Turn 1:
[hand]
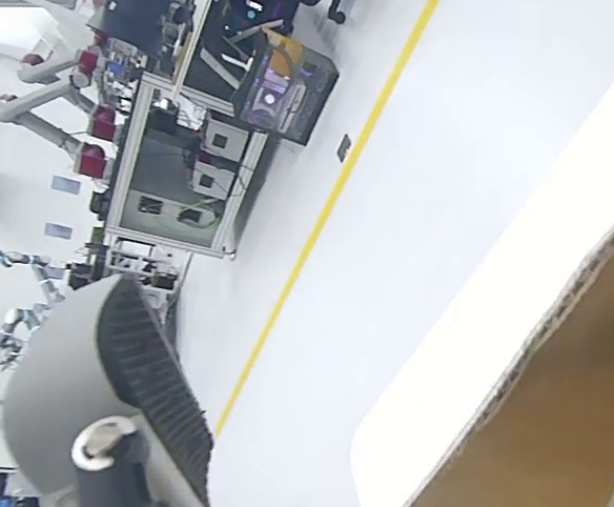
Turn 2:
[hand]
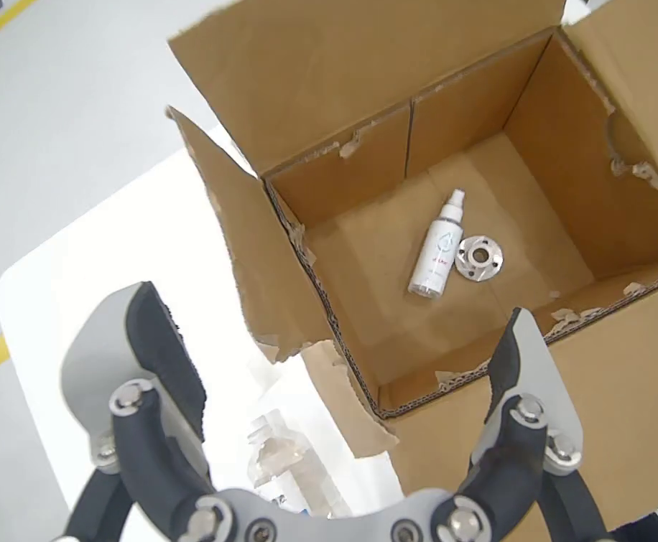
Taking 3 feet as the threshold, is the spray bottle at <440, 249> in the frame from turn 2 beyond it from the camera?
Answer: no
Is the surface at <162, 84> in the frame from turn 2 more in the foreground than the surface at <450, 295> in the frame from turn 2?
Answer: no
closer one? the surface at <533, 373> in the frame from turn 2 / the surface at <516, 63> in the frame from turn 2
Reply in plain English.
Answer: The closer one is the surface at <533, 373> in the frame from turn 2.
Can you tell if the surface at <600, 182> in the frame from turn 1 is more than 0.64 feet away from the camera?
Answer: yes
